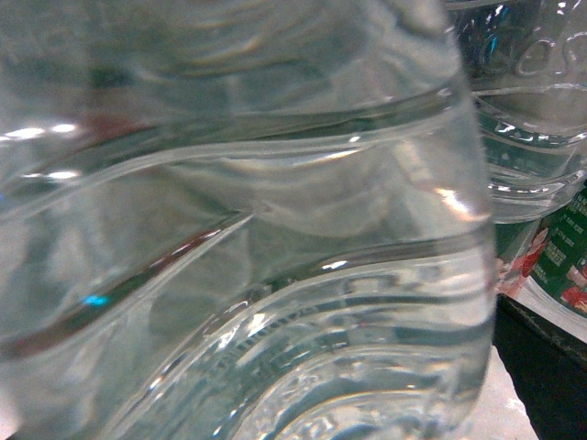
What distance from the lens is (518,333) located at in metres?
0.084

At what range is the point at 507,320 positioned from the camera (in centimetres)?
8.7

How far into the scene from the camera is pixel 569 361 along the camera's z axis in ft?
0.239

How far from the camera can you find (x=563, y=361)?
7.4cm

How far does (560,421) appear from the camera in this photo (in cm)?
7.5

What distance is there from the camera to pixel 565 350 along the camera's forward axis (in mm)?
74

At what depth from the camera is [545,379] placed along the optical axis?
7.8cm
